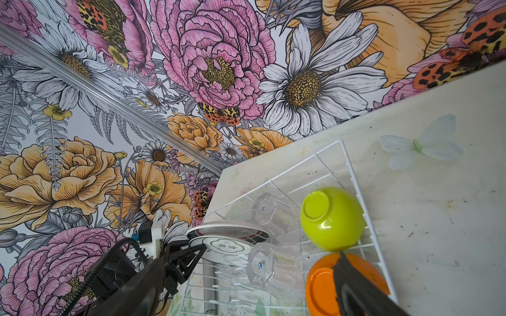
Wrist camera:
> how far is the lime-green bowl near (332, 222) in front of gripper along the direction its pointing
Roughly is fine. Spell it out.
One hundred fifty millimetres.
> What's the distance from the claw tips to the orange bowl near (320, 287)? Roughly is fine. Spell it out.
Two hundred eight millimetres.
> The lime-green bowl near (332, 222) is to the right of the end effector, true?
Yes.
